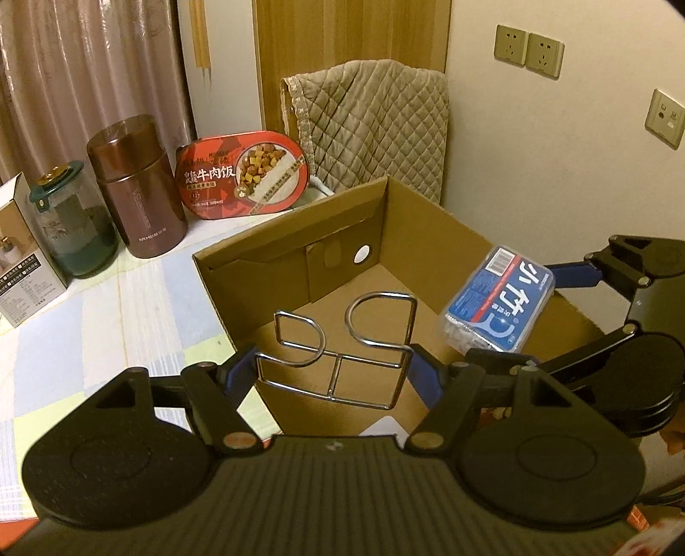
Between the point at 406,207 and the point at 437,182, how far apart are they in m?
0.515

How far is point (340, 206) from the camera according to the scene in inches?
11.80

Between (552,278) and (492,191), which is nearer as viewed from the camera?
(552,278)

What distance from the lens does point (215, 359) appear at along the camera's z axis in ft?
1.041

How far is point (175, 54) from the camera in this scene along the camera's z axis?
884 millimetres

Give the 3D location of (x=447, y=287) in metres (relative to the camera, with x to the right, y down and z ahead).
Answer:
(0.117, 0.015, 0.319)

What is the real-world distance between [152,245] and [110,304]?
10.7cm

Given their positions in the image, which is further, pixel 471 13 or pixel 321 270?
pixel 471 13

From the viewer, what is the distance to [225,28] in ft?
1.624

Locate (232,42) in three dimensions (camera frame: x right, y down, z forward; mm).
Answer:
(-204, -462, 496)

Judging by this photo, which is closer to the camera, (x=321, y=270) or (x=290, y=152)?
(x=321, y=270)

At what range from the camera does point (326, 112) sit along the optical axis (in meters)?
0.523

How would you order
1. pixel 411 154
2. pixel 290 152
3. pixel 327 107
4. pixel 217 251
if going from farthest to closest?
pixel 411 154 → pixel 327 107 → pixel 290 152 → pixel 217 251

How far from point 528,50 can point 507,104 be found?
0.151 metres

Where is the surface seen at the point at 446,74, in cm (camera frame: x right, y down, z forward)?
(29.0, -51.8, 68.4)

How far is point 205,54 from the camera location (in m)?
0.645

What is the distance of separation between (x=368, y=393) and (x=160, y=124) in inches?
51.48

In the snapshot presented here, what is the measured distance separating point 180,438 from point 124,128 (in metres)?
0.432

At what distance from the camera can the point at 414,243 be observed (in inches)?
13.19

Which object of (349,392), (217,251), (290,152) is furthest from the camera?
(290,152)

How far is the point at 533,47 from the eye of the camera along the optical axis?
45.2 cm

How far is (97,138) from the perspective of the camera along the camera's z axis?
316mm

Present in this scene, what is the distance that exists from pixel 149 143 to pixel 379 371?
393mm
